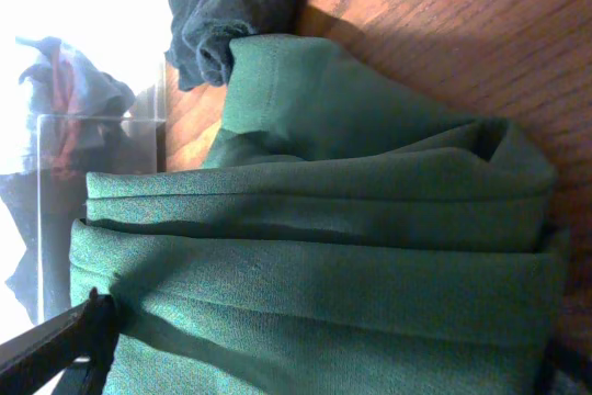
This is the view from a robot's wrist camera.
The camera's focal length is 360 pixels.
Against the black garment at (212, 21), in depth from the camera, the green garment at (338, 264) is closer.
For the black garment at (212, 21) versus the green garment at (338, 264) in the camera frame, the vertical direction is up.
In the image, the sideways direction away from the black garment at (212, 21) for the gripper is right.
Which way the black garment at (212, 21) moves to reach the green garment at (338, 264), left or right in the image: right.
